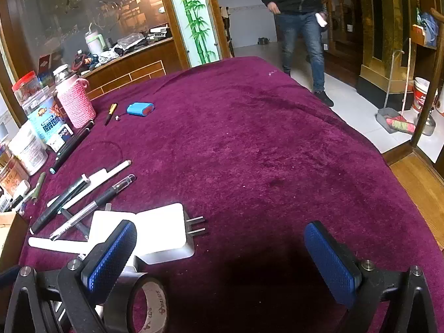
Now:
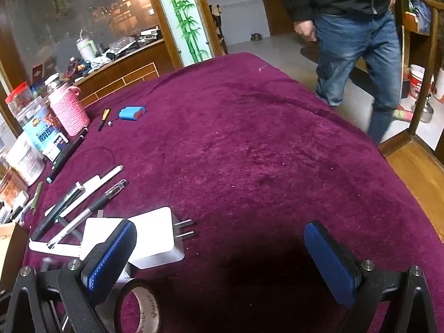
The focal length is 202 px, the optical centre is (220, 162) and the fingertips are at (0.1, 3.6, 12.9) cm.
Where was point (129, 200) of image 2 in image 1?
[137, 195]
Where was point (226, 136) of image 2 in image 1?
[237, 137]
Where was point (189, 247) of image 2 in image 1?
[200, 244]
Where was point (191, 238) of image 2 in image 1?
[202, 235]
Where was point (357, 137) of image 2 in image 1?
[364, 146]
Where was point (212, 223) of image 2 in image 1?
[222, 222]
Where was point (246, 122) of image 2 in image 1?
[256, 125]
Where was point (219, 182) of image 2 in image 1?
[230, 182]
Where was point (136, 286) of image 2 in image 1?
[147, 280]
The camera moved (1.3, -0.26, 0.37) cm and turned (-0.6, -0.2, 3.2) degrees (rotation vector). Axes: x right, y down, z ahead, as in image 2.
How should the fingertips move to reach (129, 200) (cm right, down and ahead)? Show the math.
Same point in image 1: (137, 195)
Lens distortion: too large to triangulate
Depth ≈ 22.2 cm
Right of the camera ≈ -11.0 cm
Down from the camera ≈ 4.6 cm
Offset = (right, down, depth) − fingertips = (-11.0, 4.6, 22.2) − (0.1, 3.6, 12.9) = (-11.1, 1.0, 9.3) cm
Would the fingertips close on that exact spot? no
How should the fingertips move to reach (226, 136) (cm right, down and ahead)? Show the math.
Same point in image 1: (237, 137)
Lens distortion: small
Corrected for the turn = (237, 137) rotated by (0.6, 0.2, -3.2) degrees = (236, 134)
Disparity in x = 236 − 226 = 10 px
Pixels from centre = 236 − 220 = 16 px
Depth = (focal length × move right − pixels from centre × move ahead) ÷ disparity = (202 × 1.3 − 16 × 0.37) ÷ 10 = (262.6 − 5.92) ÷ 10 = 256.68 ÷ 10 = 25.7 cm
Right of the camera = (x − centre x) × depth ÷ focal length = (226 − 220) × 25.7 ÷ 202 = 0.8 cm
Down from the camera = (y − centre y) × depth ÷ focal length = (136 − 162) × 25.7 ÷ 202 = -3.3 cm
Offset = (right, down, depth) − fingertips = (0.8, -3.3, 25.7) − (0.1, 3.6, 12.9) = (0.7, -6.9, 12.8) cm
Would the fingertips close on that exact spot? no
